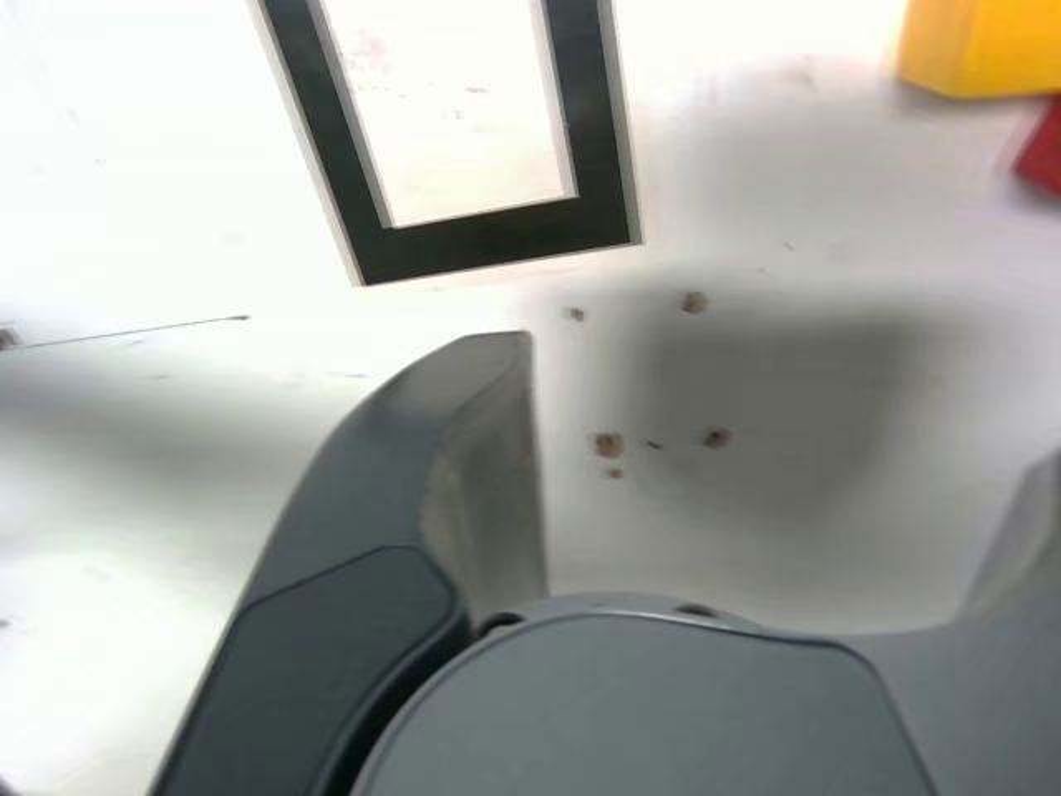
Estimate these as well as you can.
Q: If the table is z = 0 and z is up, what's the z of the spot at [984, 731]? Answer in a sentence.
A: Its height is 16.9 centimeters.
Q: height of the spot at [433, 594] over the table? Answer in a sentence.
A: It's 15.8 centimeters up.
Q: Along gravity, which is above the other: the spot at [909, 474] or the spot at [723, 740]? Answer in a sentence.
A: It's the spot at [723, 740].
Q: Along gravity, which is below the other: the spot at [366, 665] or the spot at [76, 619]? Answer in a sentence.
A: It's the spot at [76, 619].
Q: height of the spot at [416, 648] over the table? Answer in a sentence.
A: It's 16.4 centimeters up.
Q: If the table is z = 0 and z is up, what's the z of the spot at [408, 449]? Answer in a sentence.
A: It's 13.4 centimeters up.
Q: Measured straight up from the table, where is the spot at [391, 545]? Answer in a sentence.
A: Its height is 15.1 centimeters.
